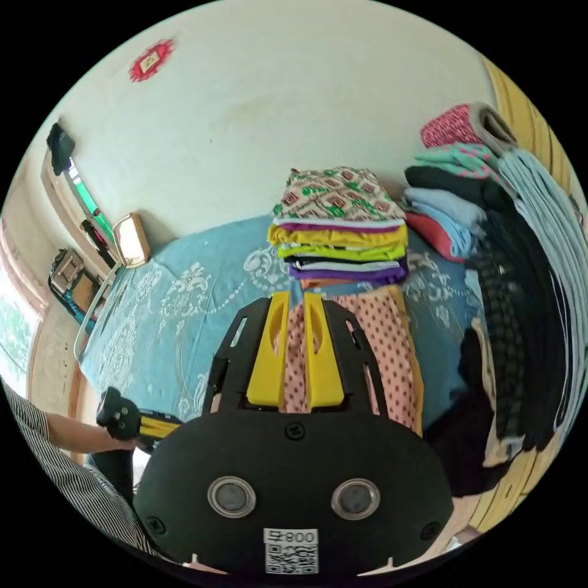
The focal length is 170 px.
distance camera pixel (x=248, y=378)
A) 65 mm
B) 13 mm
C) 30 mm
A
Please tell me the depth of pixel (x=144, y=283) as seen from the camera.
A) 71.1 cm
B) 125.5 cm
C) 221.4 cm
A
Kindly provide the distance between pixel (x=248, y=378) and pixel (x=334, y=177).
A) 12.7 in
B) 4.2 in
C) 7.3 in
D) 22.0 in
D
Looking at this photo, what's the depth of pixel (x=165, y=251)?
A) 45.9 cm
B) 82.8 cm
B
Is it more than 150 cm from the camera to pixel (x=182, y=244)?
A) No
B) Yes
A
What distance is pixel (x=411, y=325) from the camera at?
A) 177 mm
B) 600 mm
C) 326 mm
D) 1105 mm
C
